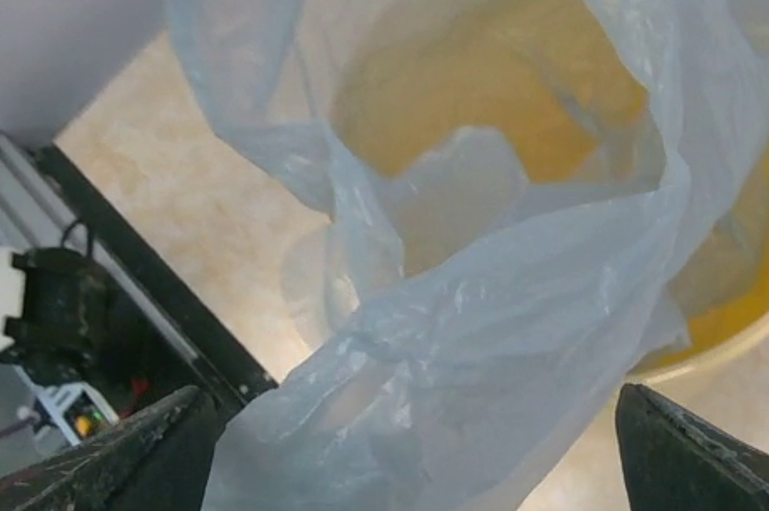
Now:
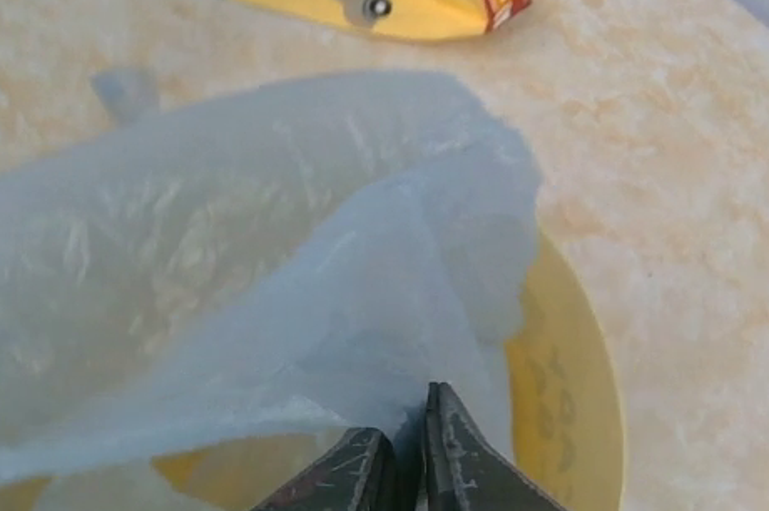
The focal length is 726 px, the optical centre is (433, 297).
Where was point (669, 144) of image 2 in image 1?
out of view
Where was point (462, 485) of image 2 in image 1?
on the gripper
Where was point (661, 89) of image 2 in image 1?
out of view
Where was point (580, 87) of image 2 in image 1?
out of view
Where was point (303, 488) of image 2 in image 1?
on the gripper
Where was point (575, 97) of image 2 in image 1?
out of view
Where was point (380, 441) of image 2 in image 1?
on the gripper
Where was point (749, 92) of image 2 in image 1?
out of view
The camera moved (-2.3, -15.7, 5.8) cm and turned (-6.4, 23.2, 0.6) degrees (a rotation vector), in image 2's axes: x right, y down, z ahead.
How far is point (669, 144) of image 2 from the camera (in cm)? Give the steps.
Same point in image 1: out of view, so can't triangulate
Depth by eye ≈ 56.4 cm
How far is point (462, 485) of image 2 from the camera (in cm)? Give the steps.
Same point in image 1: it moves with the camera, so can't triangulate
Depth by eye ≈ 9.2 cm
